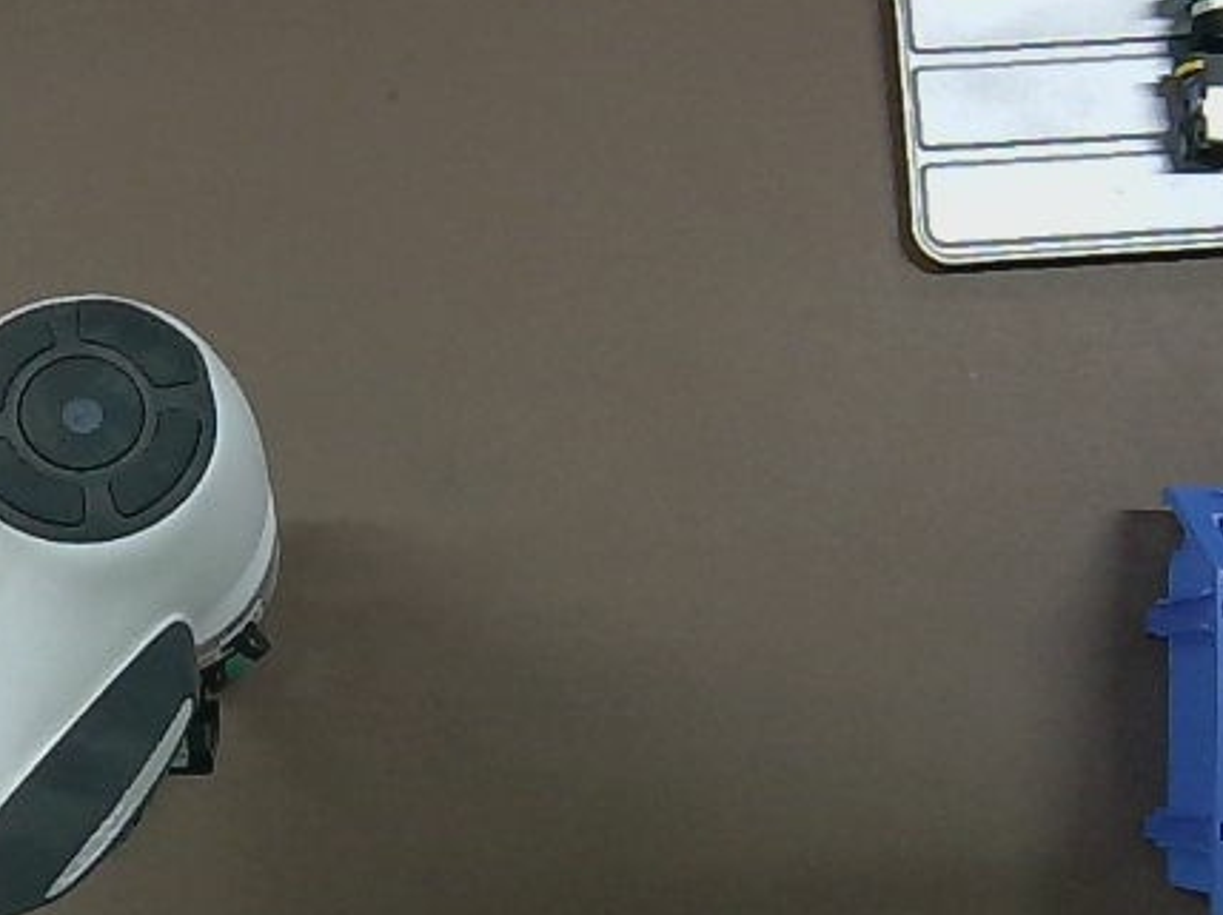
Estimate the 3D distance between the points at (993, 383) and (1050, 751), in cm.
16.3
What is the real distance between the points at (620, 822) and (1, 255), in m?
0.369
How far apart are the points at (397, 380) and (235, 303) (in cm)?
7.9
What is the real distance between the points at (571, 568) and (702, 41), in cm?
24.6
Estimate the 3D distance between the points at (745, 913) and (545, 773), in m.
0.105
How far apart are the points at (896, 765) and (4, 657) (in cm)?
47.6
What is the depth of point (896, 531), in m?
0.851
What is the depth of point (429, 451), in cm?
85.5
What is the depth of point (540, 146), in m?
0.874
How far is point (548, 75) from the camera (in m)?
0.877
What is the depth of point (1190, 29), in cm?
85.8
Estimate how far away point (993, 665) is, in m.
0.846
